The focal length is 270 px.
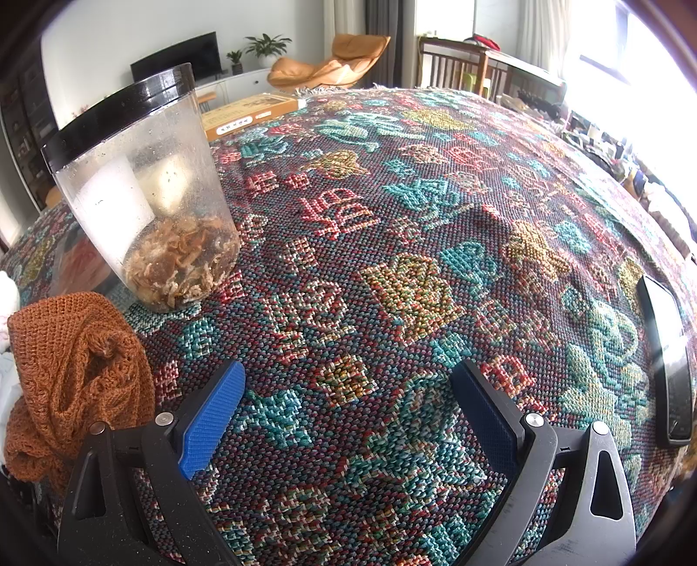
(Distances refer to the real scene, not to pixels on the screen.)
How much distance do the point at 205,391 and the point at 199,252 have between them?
74mm

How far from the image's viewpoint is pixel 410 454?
0.299 ft

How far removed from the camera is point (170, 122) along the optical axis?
76mm

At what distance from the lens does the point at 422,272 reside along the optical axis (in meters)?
0.147

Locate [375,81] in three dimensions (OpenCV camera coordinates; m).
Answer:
(0.285, -1.939, 1.963)

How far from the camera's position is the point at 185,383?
0.358ft

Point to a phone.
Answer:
(667, 353)

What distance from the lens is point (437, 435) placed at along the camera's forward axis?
95mm

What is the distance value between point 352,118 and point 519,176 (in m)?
0.222

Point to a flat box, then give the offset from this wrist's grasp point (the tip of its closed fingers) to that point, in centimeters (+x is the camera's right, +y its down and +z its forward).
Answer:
(248, 113), offset (-13.8, -28.4, 17.7)

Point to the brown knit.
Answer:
[74, 375]

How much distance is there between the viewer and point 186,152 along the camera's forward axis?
92 millimetres

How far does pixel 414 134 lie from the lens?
273mm

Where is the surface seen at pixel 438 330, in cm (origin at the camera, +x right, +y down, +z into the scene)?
(4.5, 2.1, 12.5)

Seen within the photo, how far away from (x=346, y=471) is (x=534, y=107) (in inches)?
40.05

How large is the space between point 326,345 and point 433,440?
6.5 centimetres

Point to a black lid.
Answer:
(120, 114)

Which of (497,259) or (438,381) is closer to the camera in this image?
(438,381)

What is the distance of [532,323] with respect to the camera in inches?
4.83

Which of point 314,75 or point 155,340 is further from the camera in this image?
point 314,75
